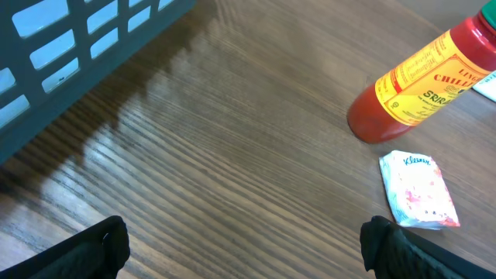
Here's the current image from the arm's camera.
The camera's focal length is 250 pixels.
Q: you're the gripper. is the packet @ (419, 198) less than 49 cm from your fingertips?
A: yes
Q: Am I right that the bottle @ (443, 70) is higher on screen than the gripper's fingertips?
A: yes
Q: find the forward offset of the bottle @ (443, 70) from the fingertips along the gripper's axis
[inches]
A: 5.2 in
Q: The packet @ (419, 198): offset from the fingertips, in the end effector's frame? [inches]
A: 6.4 in to the right; 3.2 in down; 4.6 in forward
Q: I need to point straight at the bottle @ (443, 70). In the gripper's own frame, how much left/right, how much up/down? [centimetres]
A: 15.5 cm to the right; 3.5 cm up
